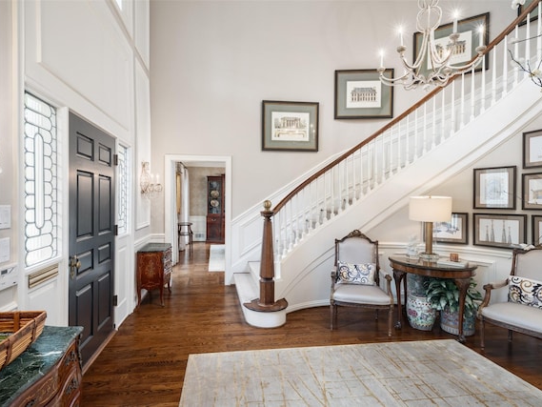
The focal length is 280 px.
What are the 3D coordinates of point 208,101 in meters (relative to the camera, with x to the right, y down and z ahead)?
(-1.06, -1.72, 4.77)

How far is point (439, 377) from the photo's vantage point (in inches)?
91.7

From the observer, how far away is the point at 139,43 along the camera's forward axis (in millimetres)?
3996

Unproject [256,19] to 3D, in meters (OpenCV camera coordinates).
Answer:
(-0.25, -3.10, 4.80)

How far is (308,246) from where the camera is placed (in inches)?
145

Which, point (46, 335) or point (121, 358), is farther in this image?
point (121, 358)

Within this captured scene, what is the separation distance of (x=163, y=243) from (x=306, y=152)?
2775 millimetres

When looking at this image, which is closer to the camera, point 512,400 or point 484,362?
point 512,400

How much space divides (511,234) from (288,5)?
185 inches

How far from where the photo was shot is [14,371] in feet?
3.57

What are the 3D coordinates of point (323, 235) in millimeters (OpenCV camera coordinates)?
(683, 425, 3740)

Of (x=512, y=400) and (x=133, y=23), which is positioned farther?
(x=133, y=23)

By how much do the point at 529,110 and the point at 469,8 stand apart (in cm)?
270

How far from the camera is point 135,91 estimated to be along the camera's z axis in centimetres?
370

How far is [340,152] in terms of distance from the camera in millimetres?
4975

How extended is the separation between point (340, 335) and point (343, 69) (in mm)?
4216

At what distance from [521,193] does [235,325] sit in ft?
11.6

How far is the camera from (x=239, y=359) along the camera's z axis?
254 centimetres

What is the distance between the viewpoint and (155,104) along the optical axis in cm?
464

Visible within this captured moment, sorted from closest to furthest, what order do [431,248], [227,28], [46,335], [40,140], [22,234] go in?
[46,335] → [22,234] → [40,140] → [431,248] → [227,28]

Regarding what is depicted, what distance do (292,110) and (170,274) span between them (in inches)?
131

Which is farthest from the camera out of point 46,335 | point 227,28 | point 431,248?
point 227,28

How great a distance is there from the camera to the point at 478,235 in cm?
358
